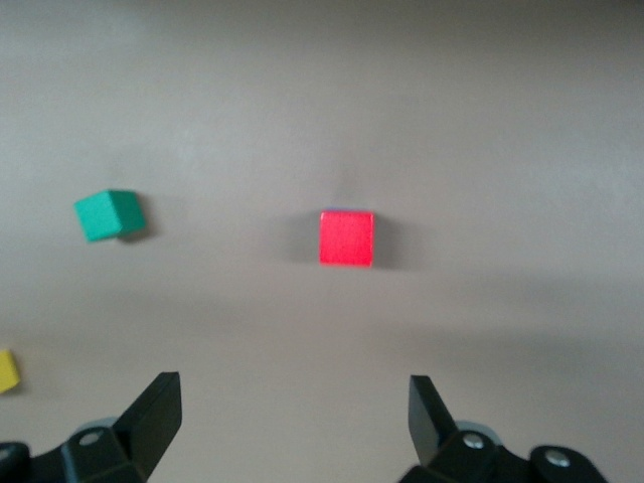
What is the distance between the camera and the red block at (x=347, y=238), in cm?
38.4cm
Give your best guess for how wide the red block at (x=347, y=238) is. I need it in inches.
2.1in
